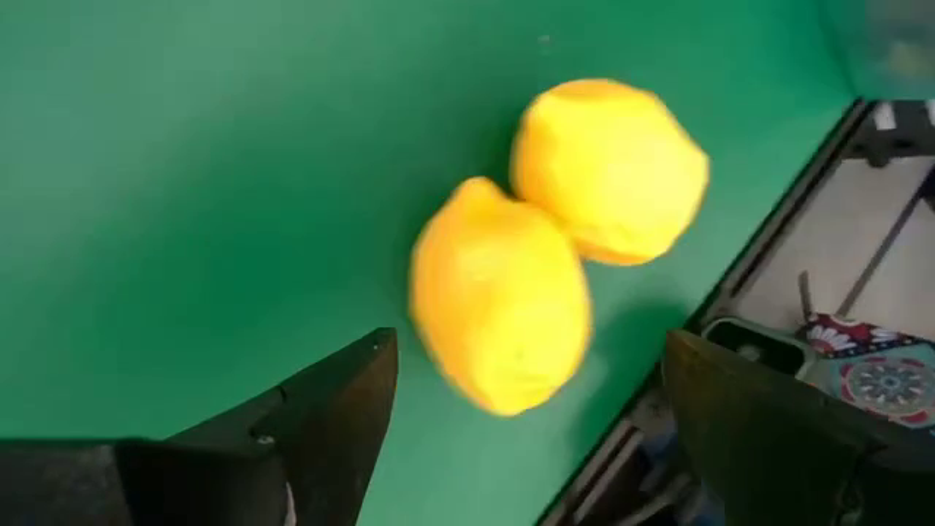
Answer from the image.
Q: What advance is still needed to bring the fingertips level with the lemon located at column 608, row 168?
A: Approx. 38 millimeters.
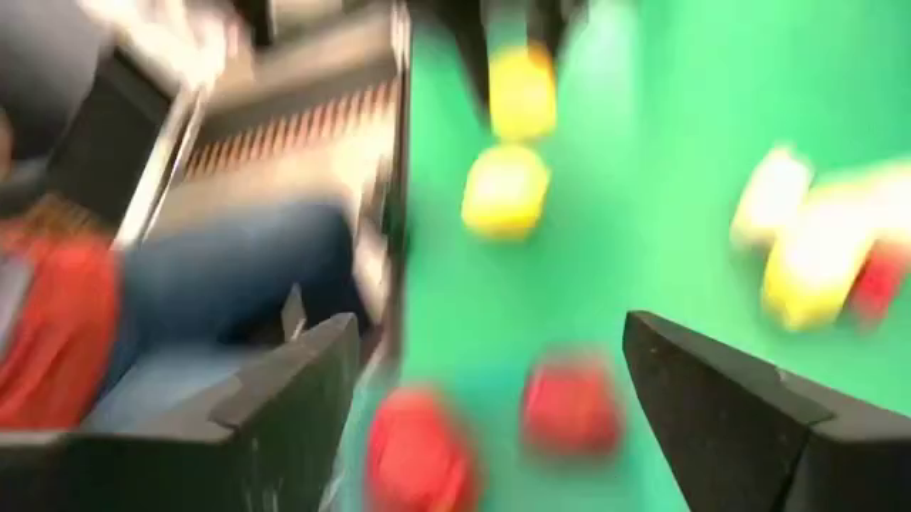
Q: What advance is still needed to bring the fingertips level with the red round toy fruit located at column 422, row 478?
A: Approx. 106 millimeters.
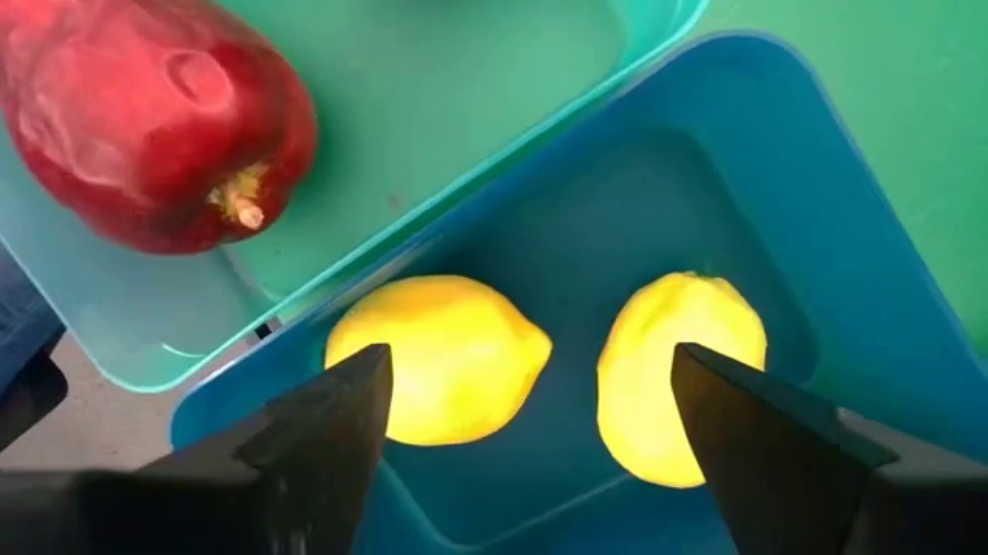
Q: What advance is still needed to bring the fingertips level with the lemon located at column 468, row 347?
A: Approx. 31 millimeters.
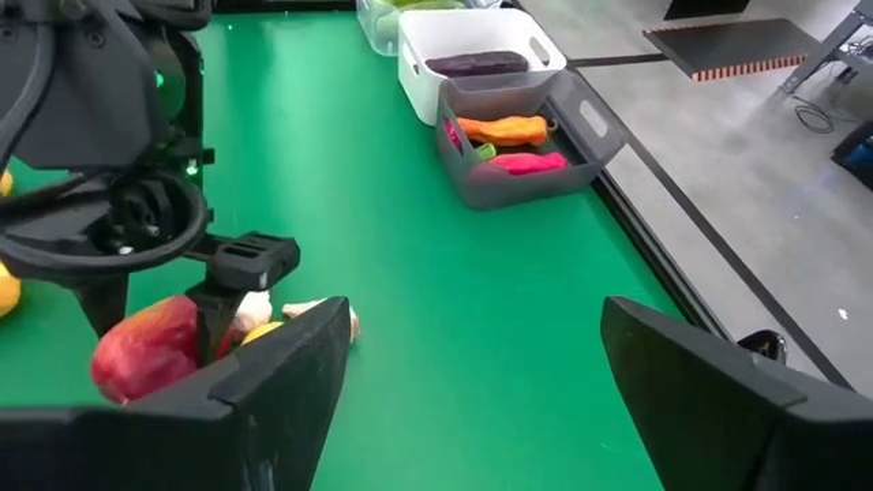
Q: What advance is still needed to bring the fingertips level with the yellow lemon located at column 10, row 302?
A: Approx. 207 millimeters.
